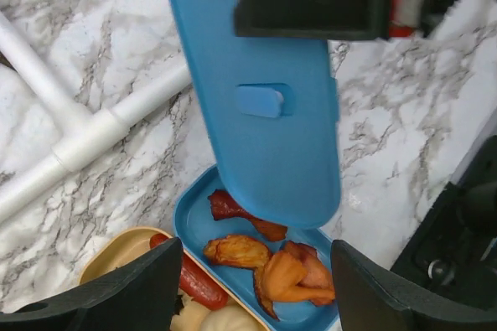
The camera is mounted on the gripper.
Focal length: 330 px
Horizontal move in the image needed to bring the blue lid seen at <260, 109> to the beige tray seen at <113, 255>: left.
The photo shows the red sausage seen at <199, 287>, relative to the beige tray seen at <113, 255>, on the right.
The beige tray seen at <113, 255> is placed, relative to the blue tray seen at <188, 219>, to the left in this shot.
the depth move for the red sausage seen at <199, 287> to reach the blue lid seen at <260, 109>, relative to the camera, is closer
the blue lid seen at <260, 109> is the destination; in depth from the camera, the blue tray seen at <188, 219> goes closer
